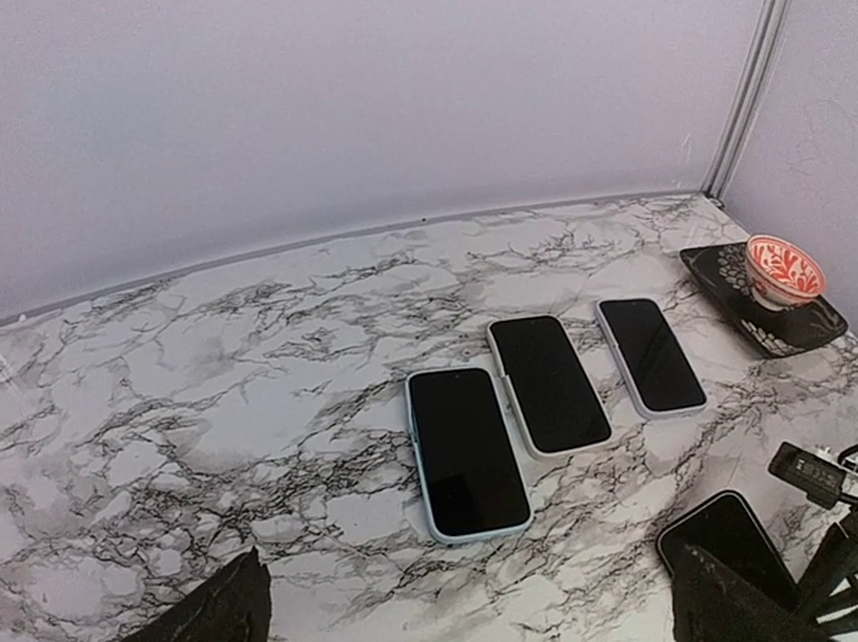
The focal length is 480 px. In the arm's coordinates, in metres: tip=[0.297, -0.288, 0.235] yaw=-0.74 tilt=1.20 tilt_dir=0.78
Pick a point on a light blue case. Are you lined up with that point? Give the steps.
Light blue case: pixel (438, 535)
Going straight down, the gripper lands: below the image
Gap right in the image ≈ 0.001 m
Gap up in the image ≈ 0.093 m
Image right, in the arm's axes = (cos(yaw), sin(yaw)) = (cos(-0.74), sin(-0.74)) = (0.738, -0.674)
Image up, in the arm's axes = (-sin(yaw), cos(yaw)) = (0.674, 0.738)
Move = gap right × image right + gap up × image up = 0.001 × (0.738, -0.674) + 0.093 × (0.674, 0.738) = (0.063, 0.068) m
New position = tip + move = (0.297, -0.288) + (0.063, 0.068) = (0.360, -0.220) m
Distance to move = √(0.063² + 0.068²) = 0.093 m
Lined up (within 0.02 m)? 0.093 ≥ 0.02, so no
